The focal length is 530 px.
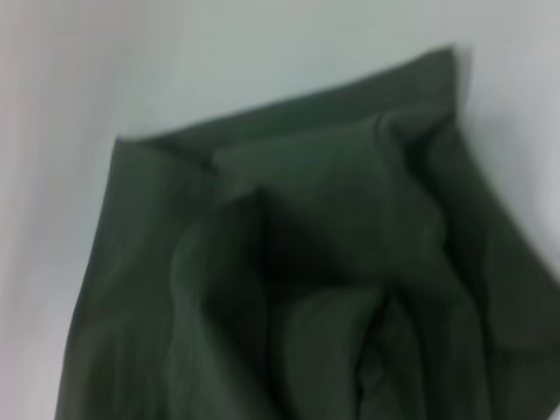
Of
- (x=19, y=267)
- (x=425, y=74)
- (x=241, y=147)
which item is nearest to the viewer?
(x=425, y=74)

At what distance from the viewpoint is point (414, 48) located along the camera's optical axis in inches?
11.25

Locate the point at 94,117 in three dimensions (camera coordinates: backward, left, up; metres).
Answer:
(-0.422, 0.152, 0.074)

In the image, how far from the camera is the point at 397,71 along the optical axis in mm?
287

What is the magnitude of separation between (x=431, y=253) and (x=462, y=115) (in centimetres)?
7.0

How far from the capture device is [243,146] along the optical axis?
0.331m

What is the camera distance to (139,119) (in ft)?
1.277

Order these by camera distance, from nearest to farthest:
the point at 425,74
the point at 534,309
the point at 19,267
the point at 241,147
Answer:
1. the point at 534,309
2. the point at 425,74
3. the point at 241,147
4. the point at 19,267

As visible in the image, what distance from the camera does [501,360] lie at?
9.39 inches

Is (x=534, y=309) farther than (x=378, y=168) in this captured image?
No

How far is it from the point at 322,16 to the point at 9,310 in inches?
13.13

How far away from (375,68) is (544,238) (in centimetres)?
12.6

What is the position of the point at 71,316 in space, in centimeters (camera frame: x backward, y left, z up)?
(-38.9, 15.6, -7.6)

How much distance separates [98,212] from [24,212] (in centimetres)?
9.3

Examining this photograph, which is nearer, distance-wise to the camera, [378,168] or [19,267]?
[378,168]

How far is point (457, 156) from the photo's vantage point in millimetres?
263

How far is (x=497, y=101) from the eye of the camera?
0.257m

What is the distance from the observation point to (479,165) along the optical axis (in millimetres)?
256

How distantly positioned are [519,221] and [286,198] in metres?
0.122

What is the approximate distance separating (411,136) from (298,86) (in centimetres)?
8.1

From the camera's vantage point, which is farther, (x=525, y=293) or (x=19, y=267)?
(x=19, y=267)

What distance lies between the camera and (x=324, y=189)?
0.293 metres

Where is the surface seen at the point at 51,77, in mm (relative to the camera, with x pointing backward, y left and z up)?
(-464, 204, 117)
